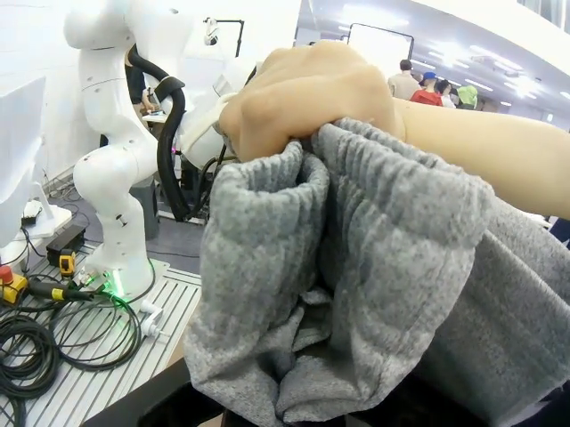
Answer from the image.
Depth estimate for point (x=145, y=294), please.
78.3 cm
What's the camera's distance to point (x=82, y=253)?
87.0 cm
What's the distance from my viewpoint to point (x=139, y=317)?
71.2 cm
